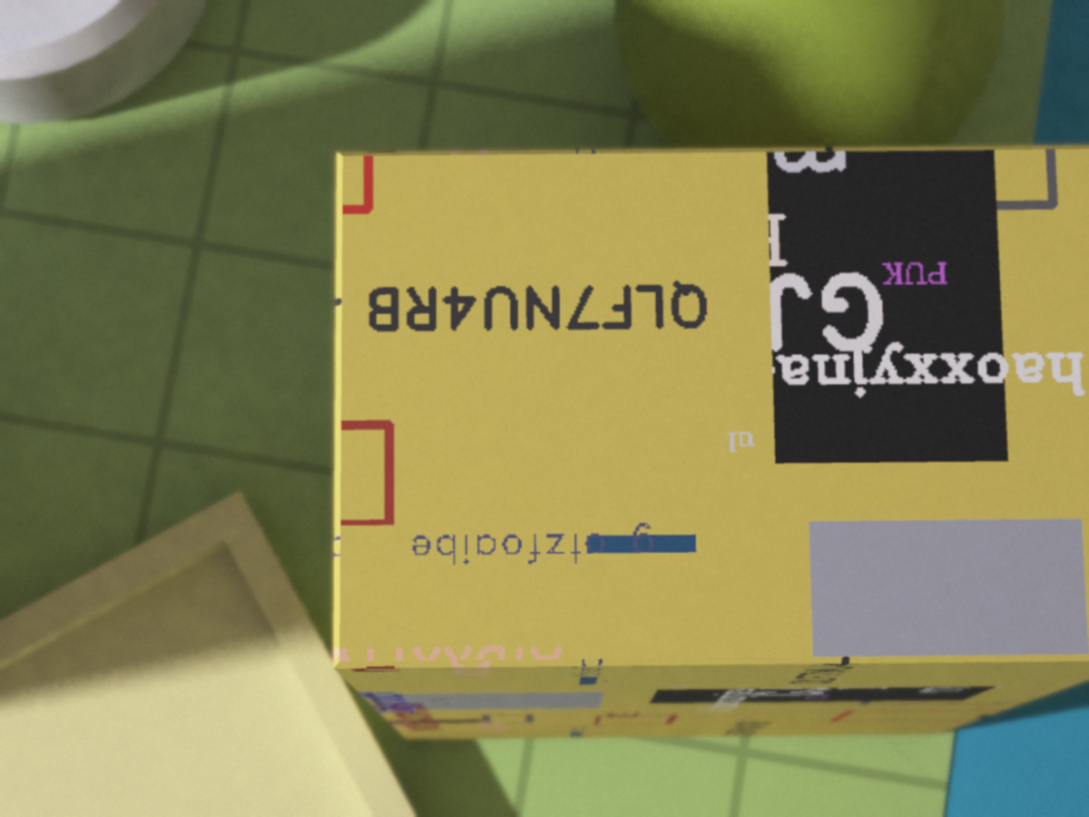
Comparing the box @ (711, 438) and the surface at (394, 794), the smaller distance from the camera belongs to the box @ (711, 438).
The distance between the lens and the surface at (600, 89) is four hundred eighty-three millimetres.
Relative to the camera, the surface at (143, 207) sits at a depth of four hundred seventy-nine millimetres.
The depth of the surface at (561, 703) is three hundred sixty-four millimetres.
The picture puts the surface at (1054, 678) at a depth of three hundred twenty-seven millimetres.
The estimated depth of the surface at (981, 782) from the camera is four hundred fifty-eight millimetres.
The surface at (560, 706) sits three hundred seventy-two millimetres from the camera.
